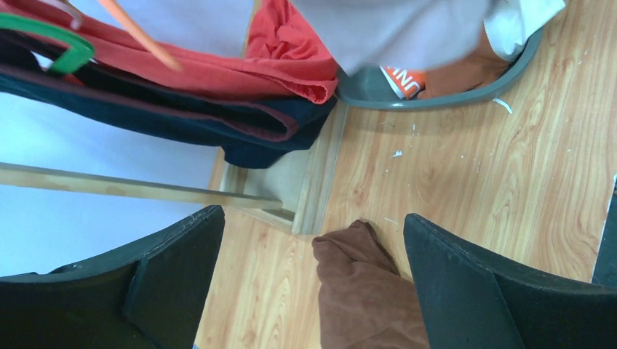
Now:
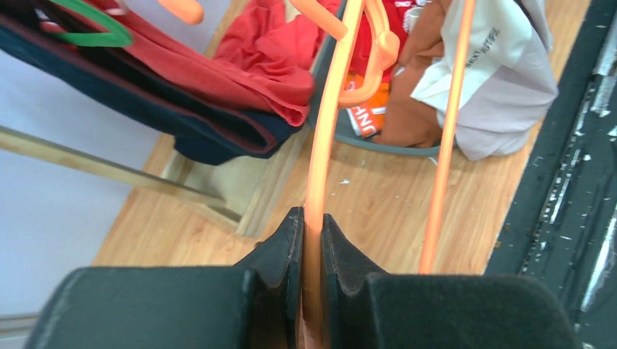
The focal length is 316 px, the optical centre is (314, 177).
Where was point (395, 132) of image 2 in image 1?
[442, 80]
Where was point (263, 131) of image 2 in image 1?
[281, 116]
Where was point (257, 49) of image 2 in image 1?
[280, 40]
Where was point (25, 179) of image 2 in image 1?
[112, 215]
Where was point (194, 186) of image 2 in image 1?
[251, 193]
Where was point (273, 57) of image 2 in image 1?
[296, 42]
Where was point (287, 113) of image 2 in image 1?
[309, 91]
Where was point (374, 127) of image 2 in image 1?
[417, 83]
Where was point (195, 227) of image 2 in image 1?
[260, 233]
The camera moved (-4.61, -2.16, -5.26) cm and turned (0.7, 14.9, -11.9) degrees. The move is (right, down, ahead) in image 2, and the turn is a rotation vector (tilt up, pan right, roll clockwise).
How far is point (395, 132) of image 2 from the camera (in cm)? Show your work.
In image 1: (442, 80)
Lens distortion: small
Without the rotation = (442, 80) rotated by (-0.7, -14.9, 11.9) degrees = (369, 109)
Parallax in x = 369 - 395 = -26 px
Pixels from centre = 369 - 314 = 55 px
Depth = (focal length * move right - pixels from centre * move ahead) / parallax = (316 * (-4.61) - 55 * (-5.26)) / (-26) = (-1456.76 - (-289.3)) / (-26) = -1167.46 / (-26) = 44.9 cm
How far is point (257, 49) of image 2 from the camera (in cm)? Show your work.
In image 1: (280, 40)
Lens distortion: small
Without the rotation = (280, 40) rotated by (-0.7, -14.9, 11.9) degrees = (225, 25)
Parallax in x = 225 - 257 = -32 px
Pixels from centre = 225 - 314 = -89 px
Depth = (focal length * move right - pixels from centre * move ahead) / parallax = (316 * (-4.61) - (-89) * (-5.26)) / (-32) = (-1456.76 - 468.14) / (-32) = -1924.9 / (-32) = 60.2 cm
